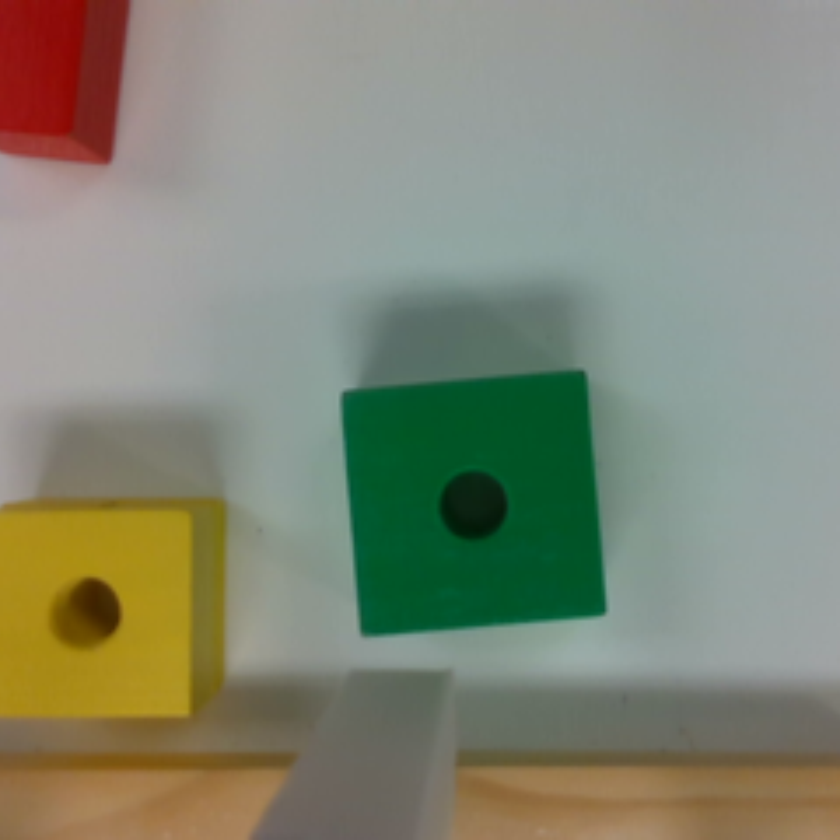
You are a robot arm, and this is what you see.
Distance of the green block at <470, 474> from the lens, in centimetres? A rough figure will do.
About 25cm from the camera.
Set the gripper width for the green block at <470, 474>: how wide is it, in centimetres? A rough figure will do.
It measures about 5cm.
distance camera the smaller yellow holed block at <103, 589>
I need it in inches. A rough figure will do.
About 10in from the camera.
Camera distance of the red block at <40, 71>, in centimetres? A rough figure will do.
It's 25cm away.
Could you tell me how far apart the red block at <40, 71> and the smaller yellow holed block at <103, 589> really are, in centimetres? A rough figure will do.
Around 12cm.
